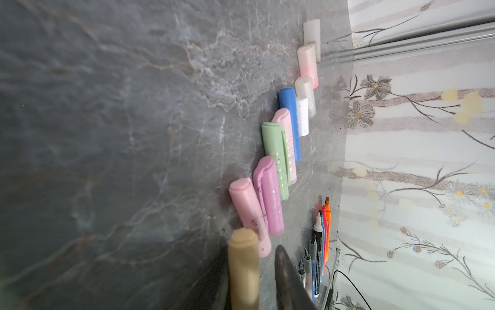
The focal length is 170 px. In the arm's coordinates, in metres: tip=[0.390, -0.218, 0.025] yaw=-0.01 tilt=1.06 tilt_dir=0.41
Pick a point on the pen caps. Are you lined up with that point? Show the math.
Pen caps: pixel (267, 193)
Going straight down, the gripper lands at: (235, 244)
Error right in the image ≈ 0.024 m
Error up in the image ≈ 0.023 m
Image right, in the arm's axes = (cos(yaw), sin(yaw)) = (cos(-0.01), sin(-0.01)) = (1.000, -0.010)
Image up, in the arm's axes = (-sin(yaw), cos(yaw)) = (0.010, 1.000)
Move = error right × image right + error up × image up = 0.024 × (1.000, -0.010) + 0.023 × (0.010, 1.000) = (0.024, 0.023) m
New position = tip + move = (0.390, -0.218) + (0.024, 0.023) = (0.414, -0.195) m
Distance to move = √(0.024² + 0.023²) = 0.033 m
Lined up (within 0.02 m)? 0.033 ≥ 0.02, so no
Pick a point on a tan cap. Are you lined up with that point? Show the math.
Tan cap: pixel (243, 268)
Going straight down, the gripper lands at: (235, 244)
Error right in the image ≈ -0.022 m, after correcting for the viewing angle (in raw pixels, the point is right of the landing spot)
Error up in the image ≈ 0.009 m, after correcting for the viewing angle (in raw pixels, the point is below the landing spot)
Image right, in the arm's axes = (cos(yaw), sin(yaw)) = (cos(-0.01), sin(-0.01)) = (1.000, -0.010)
Image up, in the arm's axes = (-sin(yaw), cos(yaw)) = (0.010, 1.000)
Move = error right × image right + error up × image up = -0.022 × (1.000, -0.010) + 0.009 × (0.010, 1.000) = (-0.022, 0.009) m
New position = tip + move = (0.390, -0.218) + (-0.022, 0.009) = (0.368, -0.209) m
Distance to move = √((-0.022)² + 0.009²) = 0.024 m
Lined up (within 0.02 m)? 0.024 ≥ 0.02, so no
